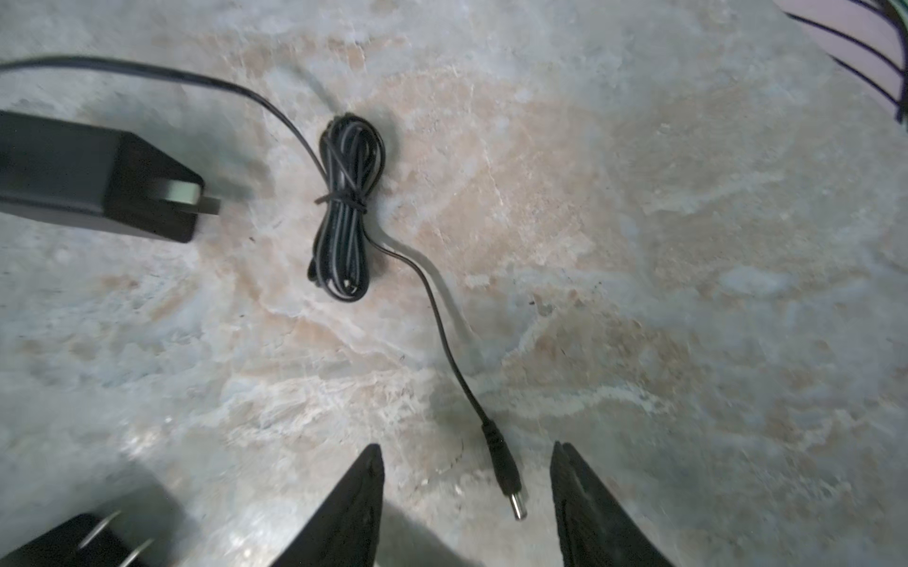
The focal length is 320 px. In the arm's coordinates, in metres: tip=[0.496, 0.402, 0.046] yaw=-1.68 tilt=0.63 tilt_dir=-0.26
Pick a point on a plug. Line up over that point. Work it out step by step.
Plug: pixel (506, 471)
Where the gripper would land: (454, 428)
Error right in the picture ≈ 0.021 m
Error up in the picture ≈ -0.015 m
Picture right, in the arm's axes = (cos(yaw), sin(yaw)) = (cos(-1.68), sin(-1.68)) = (-0.109, -0.994)
Picture up, in the arm's axes = (-sin(yaw), cos(yaw)) = (0.994, -0.109)
Move = error right × picture right + error up × picture up = 0.021 × (-0.109, -0.994) + (-0.015) × (0.994, -0.109) = (-0.017, -0.019) m
Target = tip + move = (0.496, 0.402) + (-0.017, -0.019) = (0.479, 0.383) m
Length of the move = √((-0.017)² + (-0.019)²) = 0.025 m
Lined up already (within 0.02 m)? 0.025 ≥ 0.02, so no
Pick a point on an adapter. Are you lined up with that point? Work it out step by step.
Adapter: pixel (93, 176)
Where the gripper would land: (454, 428)
Error right in the picture ≈ -0.110 m
Error up in the picture ≈ 0.077 m
Picture right, in the arm's axes = (cos(yaw), sin(yaw)) = (cos(-1.68), sin(-1.68)) = (-0.109, -0.994)
Picture up, in the arm's axes = (-sin(yaw), cos(yaw)) = (0.994, -0.109)
Move = error right × picture right + error up × picture up = -0.110 × (-0.109, -0.994) + 0.077 × (0.994, -0.109) = (0.089, 0.101) m
Target = tip + move = (0.496, 0.402) + (0.089, 0.101) = (0.585, 0.503) m
Length of the move = √(0.089² + 0.101²) = 0.135 m
Lined up (within 0.02 m)? 0.135 ≥ 0.02, so no
